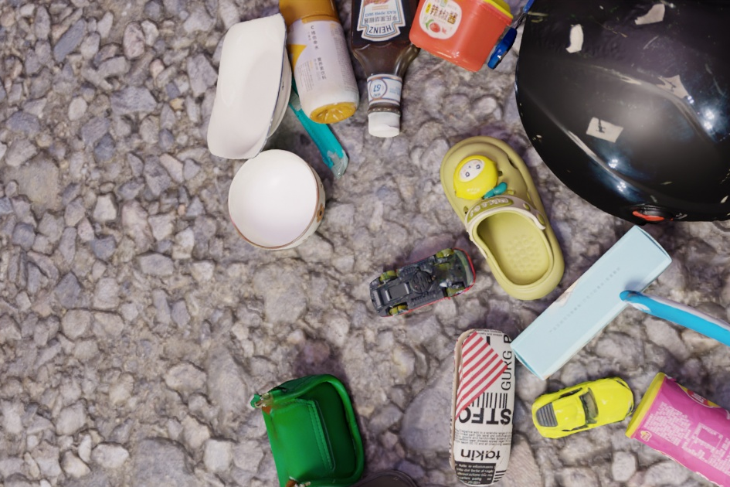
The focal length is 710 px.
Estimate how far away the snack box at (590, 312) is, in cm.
71.2
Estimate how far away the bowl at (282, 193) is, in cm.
82.1
